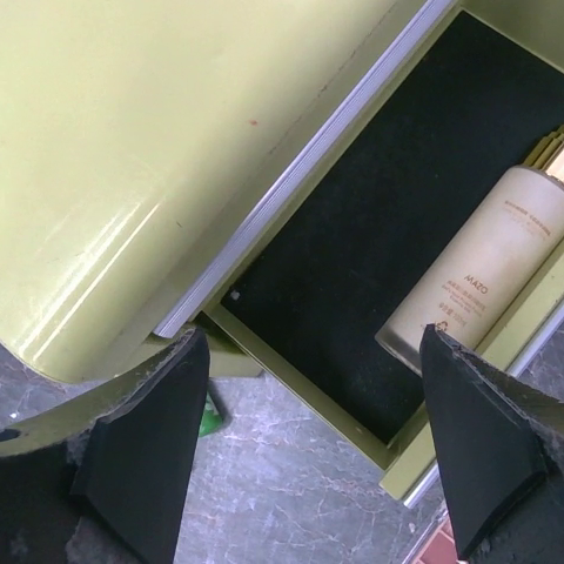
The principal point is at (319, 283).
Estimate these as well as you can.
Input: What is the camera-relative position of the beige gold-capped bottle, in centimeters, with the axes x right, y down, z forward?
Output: (10.2, -3.7, 23.9)
